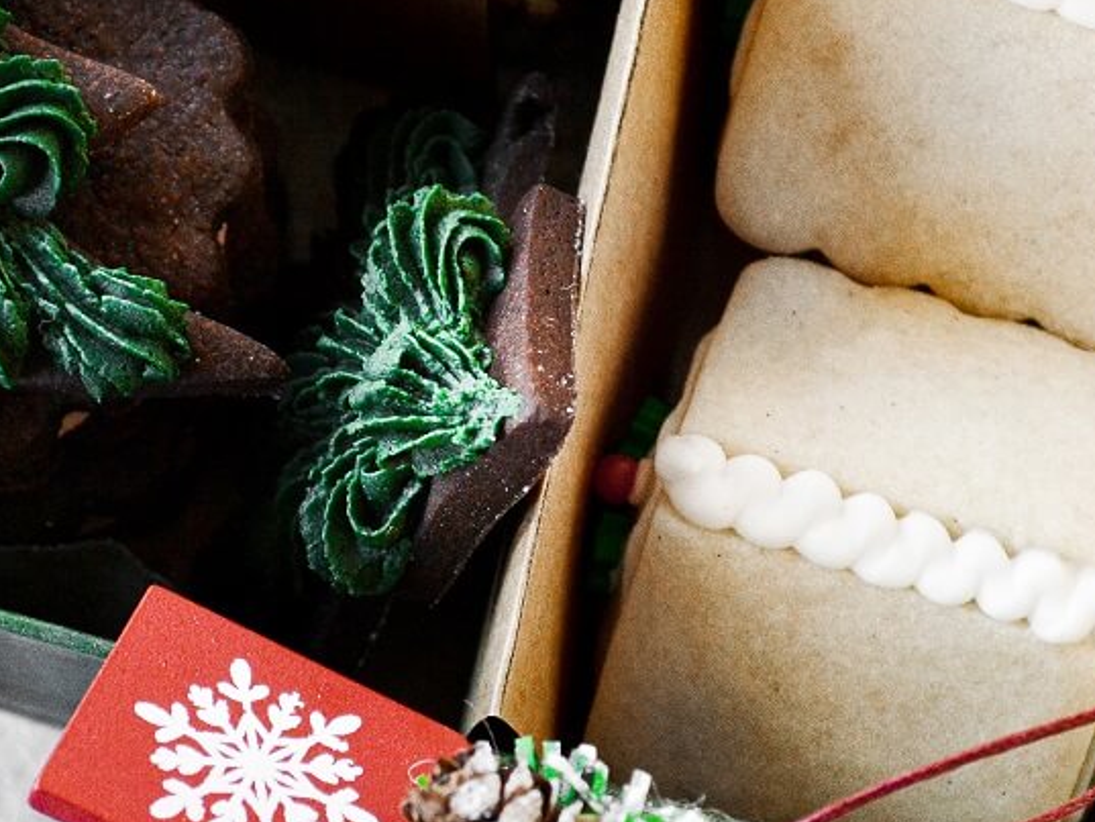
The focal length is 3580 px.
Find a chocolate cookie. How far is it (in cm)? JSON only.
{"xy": [151, 37], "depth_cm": 41.1}
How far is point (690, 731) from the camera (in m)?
0.419
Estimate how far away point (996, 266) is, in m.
0.432
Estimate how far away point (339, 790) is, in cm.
35.5
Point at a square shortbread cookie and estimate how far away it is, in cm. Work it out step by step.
Pixel: (877, 598)
Edge pixels: (692, 794), (1073, 349)
Apparent span = sqrt((1073 - 692)**2 + (794 - 349)**2) = 586 px
Actual span ~ 6.8 cm
Distance = focal length * actual span / apparent span = 3580 * 6.8 / 586 = 41.5 cm
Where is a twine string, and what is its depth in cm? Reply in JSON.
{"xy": [1028, 737], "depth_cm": 35.3}
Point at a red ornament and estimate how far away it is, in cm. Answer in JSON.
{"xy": [249, 776], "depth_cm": 35.2}
